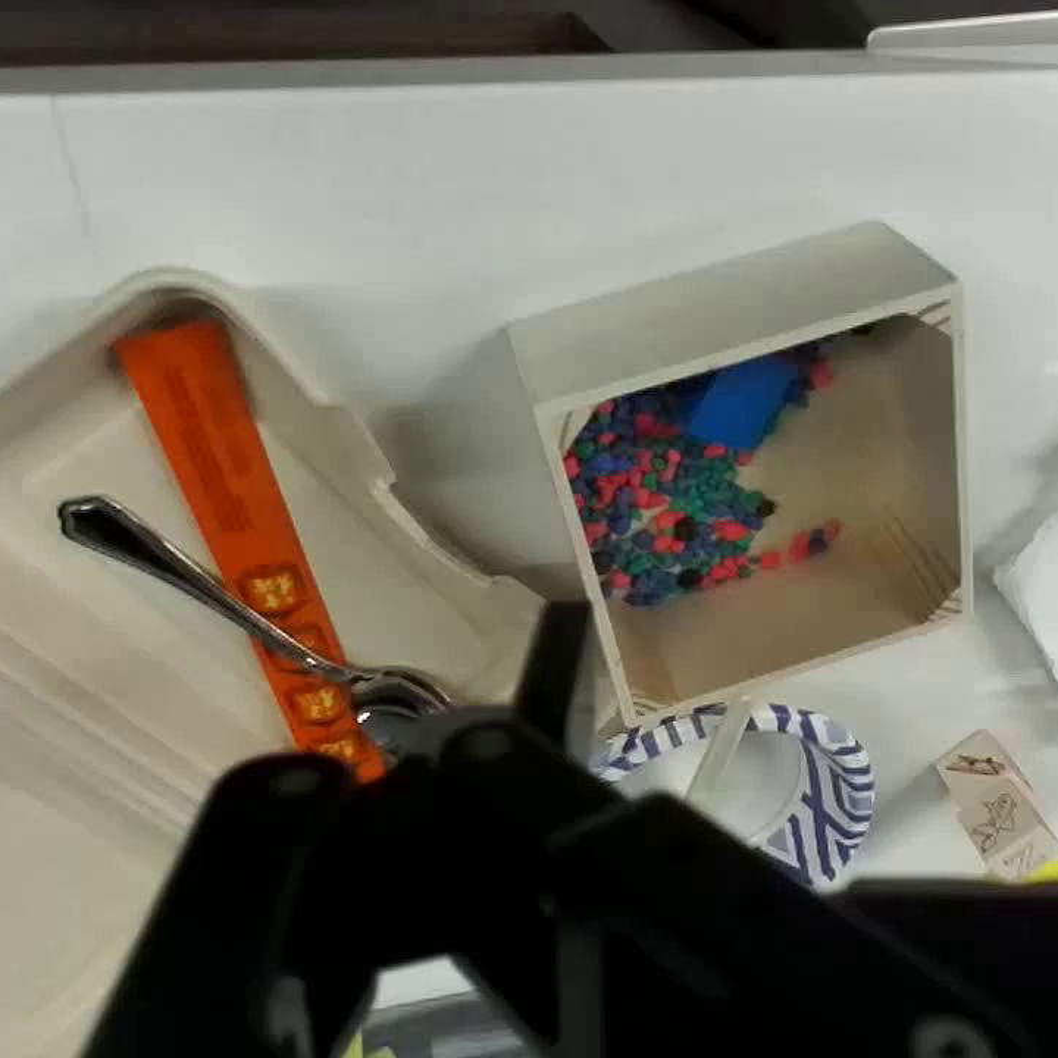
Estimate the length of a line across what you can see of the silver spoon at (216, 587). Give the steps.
Actual size ≈ 14.1 cm
Endpoints: (83, 497), (413, 720)
Size in the image = √((413 - 83)² + (720 - 497)²) = 398 px
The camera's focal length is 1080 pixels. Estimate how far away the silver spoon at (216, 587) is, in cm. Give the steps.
Depth = focal length · actual size / size in the image = 1080 · 14.1 / 398 = 38.3 cm
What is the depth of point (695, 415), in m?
0.379
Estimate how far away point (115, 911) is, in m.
0.441
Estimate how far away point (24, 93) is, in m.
0.289
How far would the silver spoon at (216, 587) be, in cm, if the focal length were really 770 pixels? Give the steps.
Depth = focal length · actual size / size in the image = 770 · 14.1 / 398 = 27.3 cm
